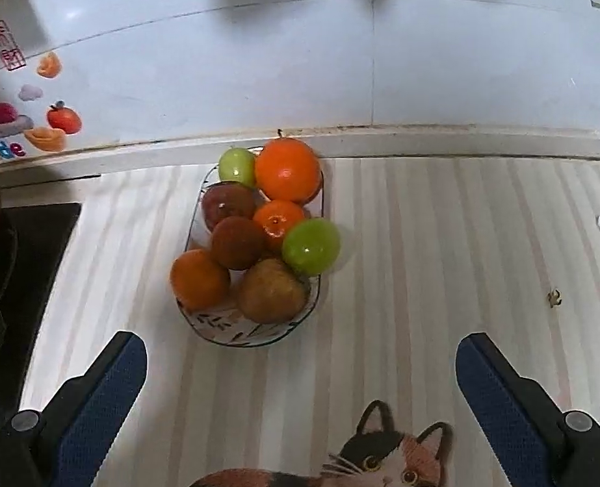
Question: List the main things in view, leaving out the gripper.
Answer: fruit, a patterned dish, a cat picture, fruit stickers

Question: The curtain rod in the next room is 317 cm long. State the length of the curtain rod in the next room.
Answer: 317 cm

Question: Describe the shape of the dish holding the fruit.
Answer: Oval

Question: For this image, determine the depth of the spot at (299, 34). Report lengths in cm. Round it. Reply in plain English.
Answer: The distance between the camera and the spot at (299, 34) comes out to 39 centimeters.

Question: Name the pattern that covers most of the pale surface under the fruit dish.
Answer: Stripes

Question: what is distance of the white bowl at pixel (238, 332) to the camera
Report lengths in cm. Round it. Reply in plain English.
Answer: Along the camera's viewing axis, the white bowl at pixel (238, 332) is 40 centimeters out.

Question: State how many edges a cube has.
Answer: 12 edges

Question: is the spot at (538, 371) behind the desk at pixel (465, 251) depth-wise
(yes/no)
Answer: no

